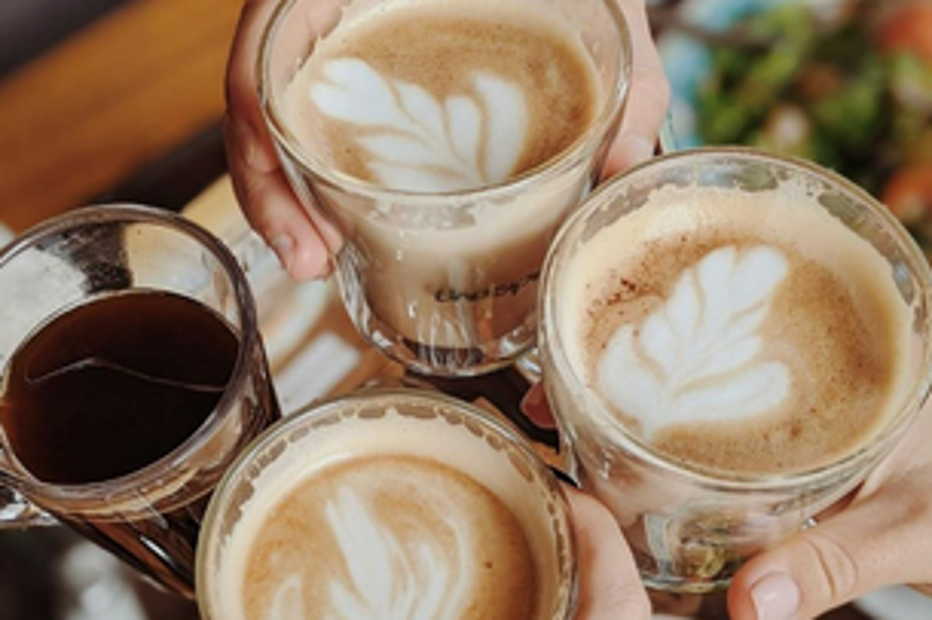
The segment joining the glass rim at [701, 471] and the glass of black coffee at [108, 383] has a length of 14 centimeters.
The camera sees the glass of black coffee at [108, 383] at a depth of 50 centimeters.
From the viewpoint of this photo, the espresso glass at [447, 236] is 48 centimeters away.
Relative to the camera, the glass rim at [701, 471] sits at a depth of 44 centimeters.
